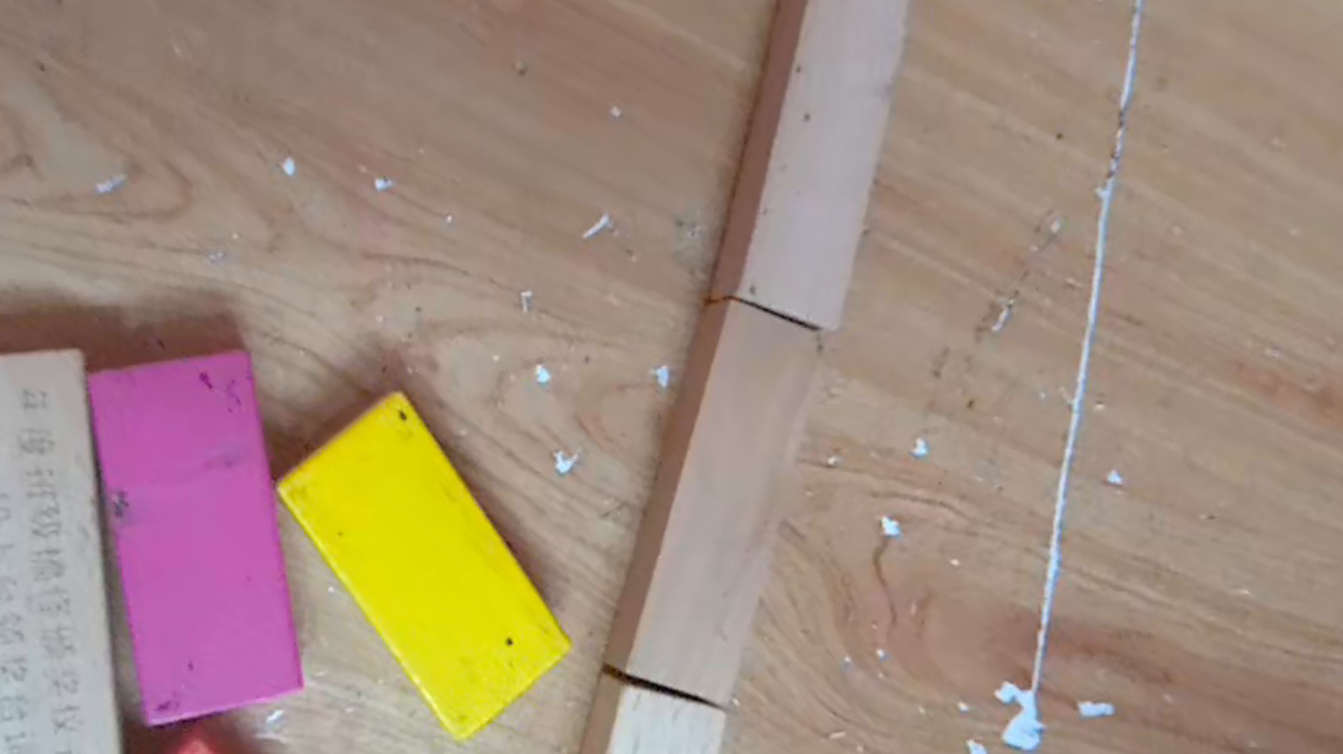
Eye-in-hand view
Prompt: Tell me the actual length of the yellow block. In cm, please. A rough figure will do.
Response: 6 centimetres

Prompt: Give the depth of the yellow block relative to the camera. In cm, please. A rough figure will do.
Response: 22 centimetres

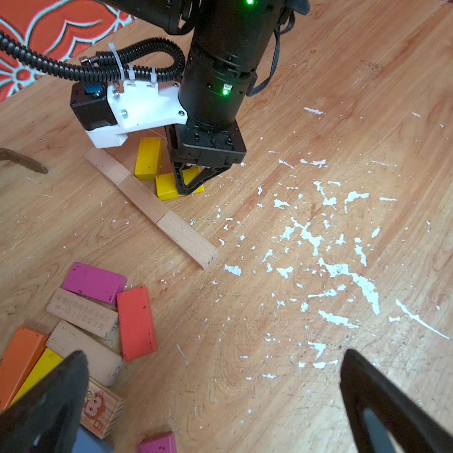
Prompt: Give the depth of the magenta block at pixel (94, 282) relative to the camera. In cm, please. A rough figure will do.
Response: 27 centimetres

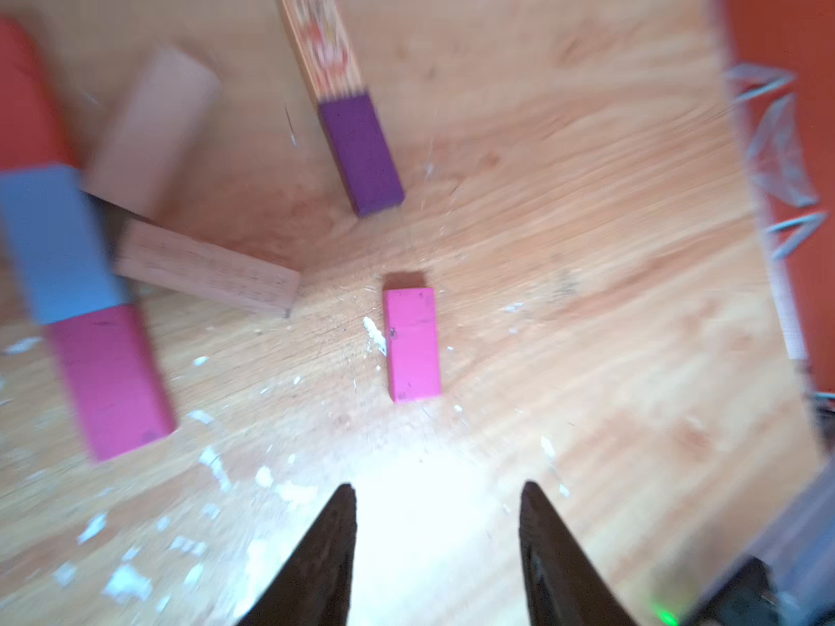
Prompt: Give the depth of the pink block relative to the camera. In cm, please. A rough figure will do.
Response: 21 centimetres

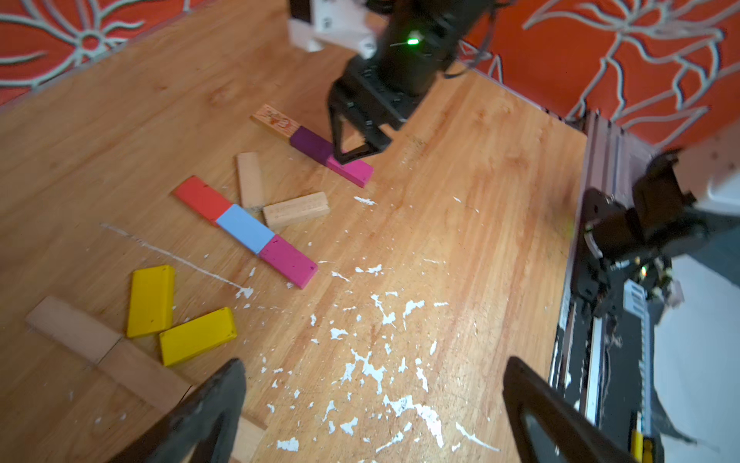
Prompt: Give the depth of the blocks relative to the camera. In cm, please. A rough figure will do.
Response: 29 centimetres

